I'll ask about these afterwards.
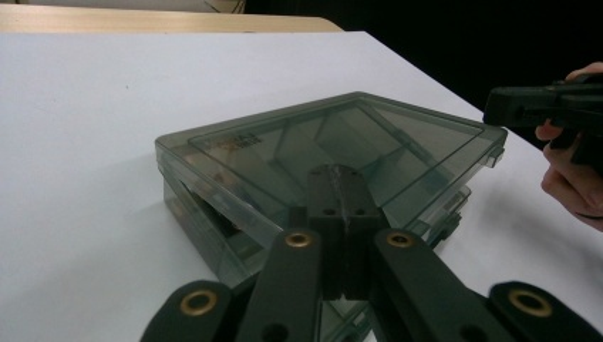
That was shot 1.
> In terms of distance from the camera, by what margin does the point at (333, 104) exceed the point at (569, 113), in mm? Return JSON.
{"result_mm": 71}
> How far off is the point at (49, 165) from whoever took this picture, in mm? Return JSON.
{"result_mm": 185}
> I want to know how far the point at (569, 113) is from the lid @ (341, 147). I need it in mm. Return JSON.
{"result_mm": 150}
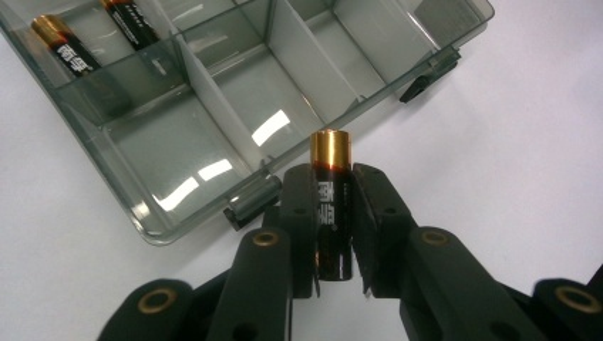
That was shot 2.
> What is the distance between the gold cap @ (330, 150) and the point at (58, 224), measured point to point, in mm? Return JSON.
{"result_mm": 125}
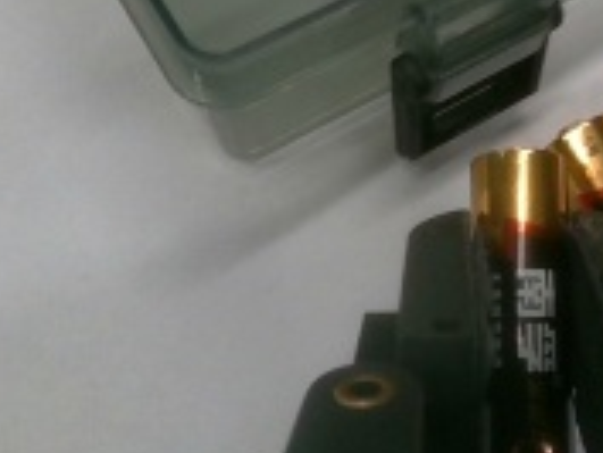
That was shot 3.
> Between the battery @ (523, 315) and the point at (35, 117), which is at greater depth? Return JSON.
{"result": "point at (35, 117)"}
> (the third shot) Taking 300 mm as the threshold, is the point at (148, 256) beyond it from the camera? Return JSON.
{"result": false}
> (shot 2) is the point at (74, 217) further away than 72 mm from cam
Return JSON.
{"result": true}
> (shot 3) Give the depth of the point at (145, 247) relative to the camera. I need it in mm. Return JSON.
{"result_mm": 125}
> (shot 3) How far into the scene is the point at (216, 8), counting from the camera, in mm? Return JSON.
{"result_mm": 134}
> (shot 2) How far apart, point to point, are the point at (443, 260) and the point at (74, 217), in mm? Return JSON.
{"result_mm": 149}
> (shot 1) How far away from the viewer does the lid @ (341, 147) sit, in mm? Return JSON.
{"result_mm": 224}
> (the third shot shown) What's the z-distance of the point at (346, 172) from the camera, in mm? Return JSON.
{"result_mm": 128}
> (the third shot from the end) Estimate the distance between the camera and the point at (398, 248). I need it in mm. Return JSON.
{"result_mm": 66}
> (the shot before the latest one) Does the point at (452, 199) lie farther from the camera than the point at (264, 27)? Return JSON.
{"result": true}
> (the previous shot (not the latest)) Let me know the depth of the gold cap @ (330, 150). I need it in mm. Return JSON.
{"result_mm": 93}
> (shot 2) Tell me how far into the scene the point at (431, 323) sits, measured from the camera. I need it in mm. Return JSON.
{"result_mm": 62}
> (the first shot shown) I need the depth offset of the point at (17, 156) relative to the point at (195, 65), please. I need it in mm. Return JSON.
{"result_mm": -133}
